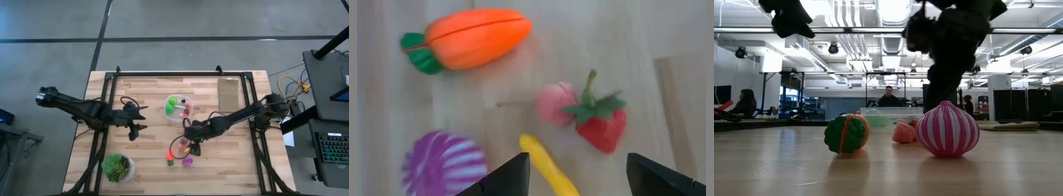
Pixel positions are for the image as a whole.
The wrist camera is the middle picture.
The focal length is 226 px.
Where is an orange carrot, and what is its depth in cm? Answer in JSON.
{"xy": [470, 38], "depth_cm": 15.4}
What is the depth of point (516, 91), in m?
0.180
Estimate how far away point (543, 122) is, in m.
0.172
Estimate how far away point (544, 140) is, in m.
0.171
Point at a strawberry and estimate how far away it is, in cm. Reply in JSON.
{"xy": [602, 124], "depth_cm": 13.5}
